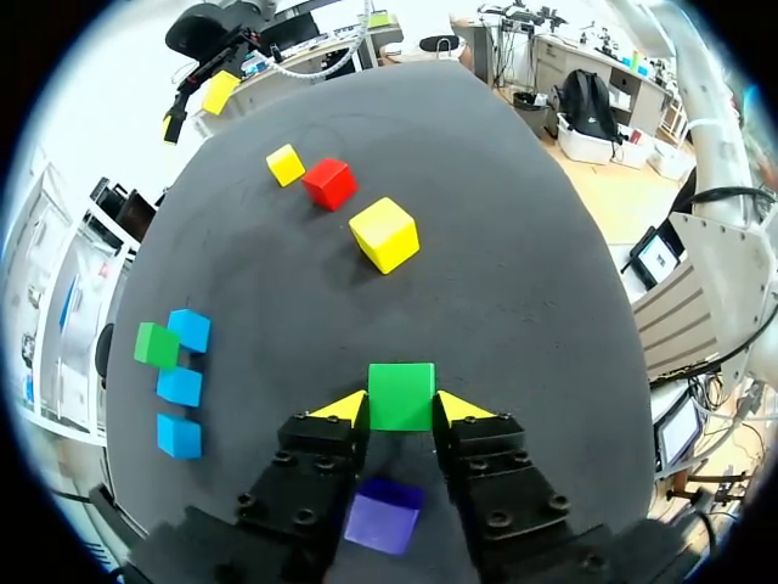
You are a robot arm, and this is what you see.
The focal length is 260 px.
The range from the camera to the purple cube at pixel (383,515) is 0.082 metres.
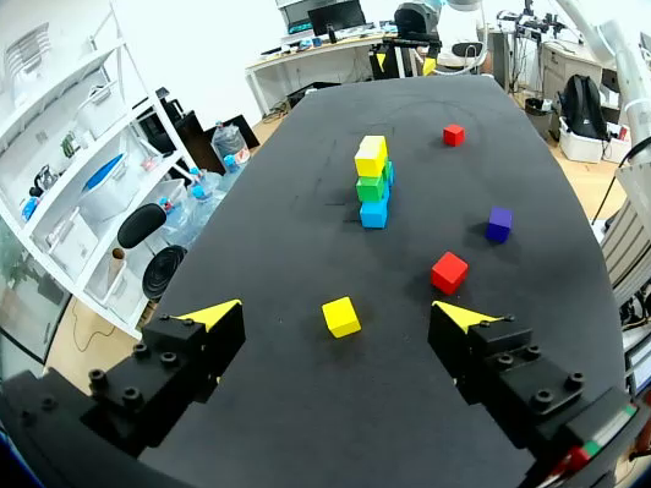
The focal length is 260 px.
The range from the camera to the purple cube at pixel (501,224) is 0.269 metres.
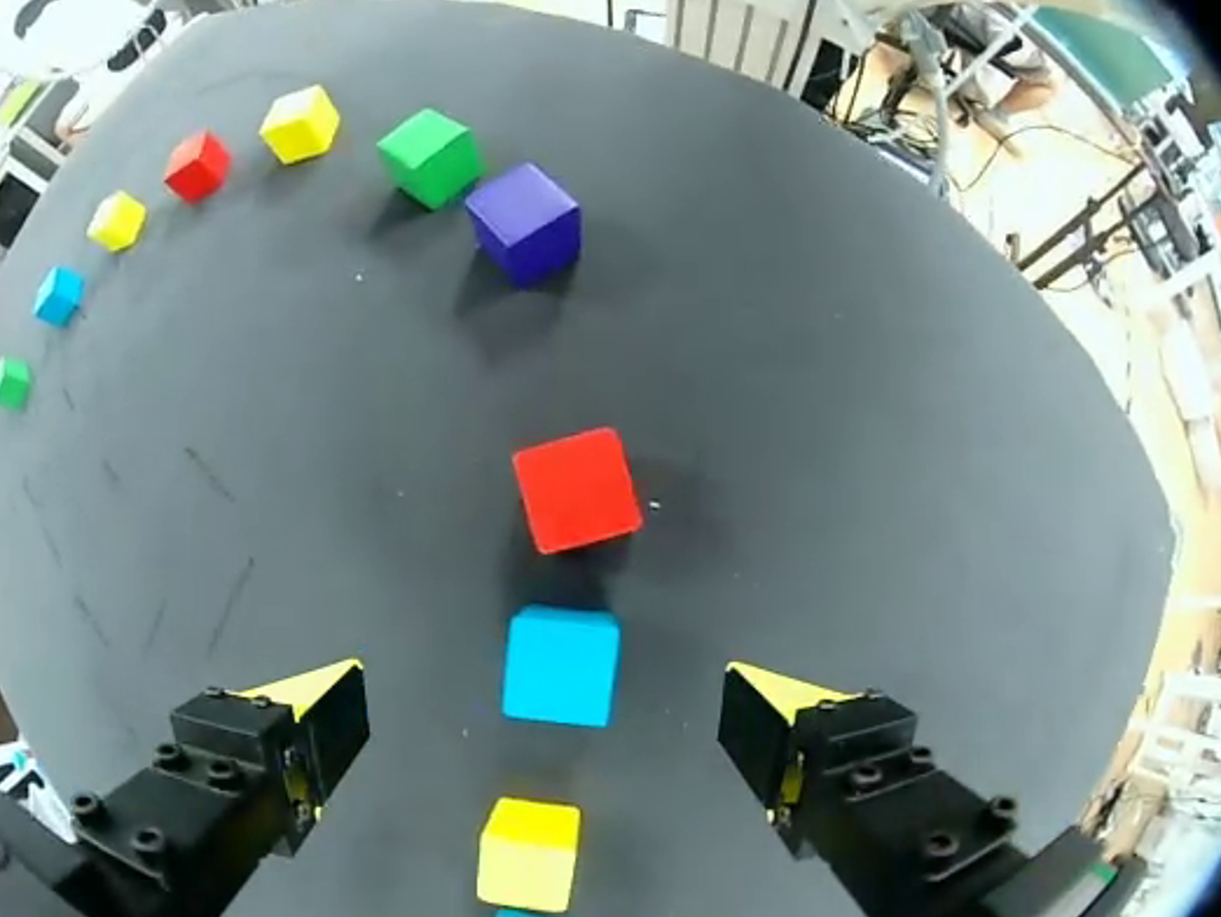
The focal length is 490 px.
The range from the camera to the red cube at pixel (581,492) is 0.135 metres.
